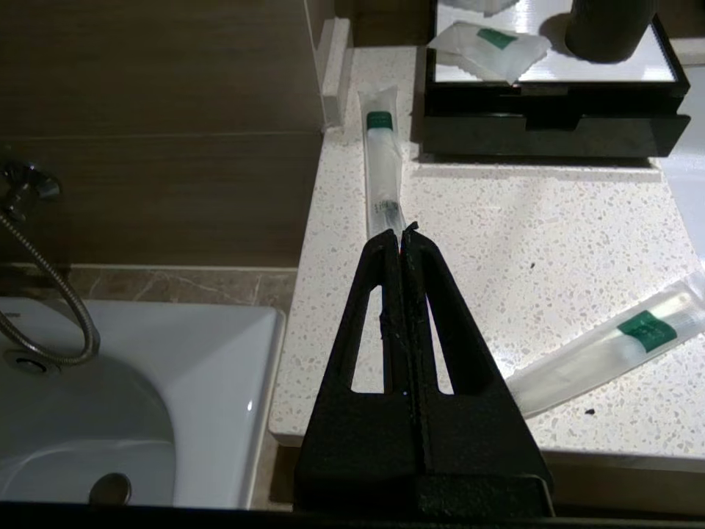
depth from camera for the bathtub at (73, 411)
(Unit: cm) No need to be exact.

87 cm

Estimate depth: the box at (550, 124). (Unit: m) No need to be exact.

0.40 m

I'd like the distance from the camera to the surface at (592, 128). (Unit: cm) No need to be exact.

39 cm

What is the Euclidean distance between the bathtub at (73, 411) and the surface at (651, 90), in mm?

993 mm

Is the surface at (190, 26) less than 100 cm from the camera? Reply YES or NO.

YES

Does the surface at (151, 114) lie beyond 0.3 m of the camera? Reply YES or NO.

YES

